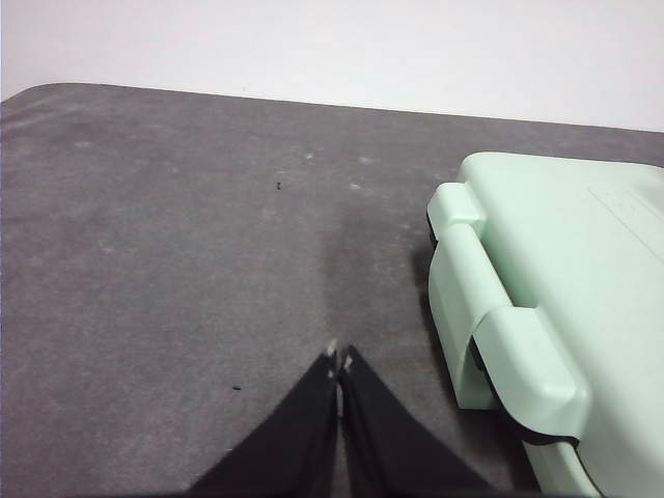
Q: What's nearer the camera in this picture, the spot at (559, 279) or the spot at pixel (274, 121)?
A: spot at (559, 279)
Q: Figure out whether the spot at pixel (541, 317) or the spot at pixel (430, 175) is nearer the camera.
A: spot at pixel (541, 317)
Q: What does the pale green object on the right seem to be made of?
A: It seems to be made of smooth, hard plastic.
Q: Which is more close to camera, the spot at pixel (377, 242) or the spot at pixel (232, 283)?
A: spot at pixel (232, 283)
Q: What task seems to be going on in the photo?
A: Possibly approaching a pale green case
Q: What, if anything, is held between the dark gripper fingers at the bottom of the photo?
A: The gripper doesn't appear to be holding anything.
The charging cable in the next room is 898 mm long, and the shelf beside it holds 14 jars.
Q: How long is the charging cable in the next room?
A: The charging cable is 898 mm long.
